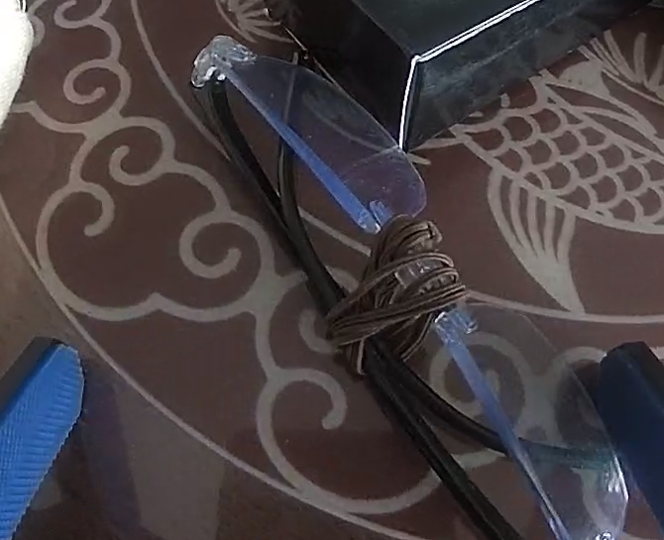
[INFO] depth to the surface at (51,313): 0.117 m
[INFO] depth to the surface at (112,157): 0.129 m
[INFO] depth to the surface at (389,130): 0.118 m
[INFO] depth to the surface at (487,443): 0.108 m
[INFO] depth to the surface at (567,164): 0.128 m
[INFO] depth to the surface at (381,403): 0.111 m
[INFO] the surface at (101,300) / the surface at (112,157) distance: 0.034 m
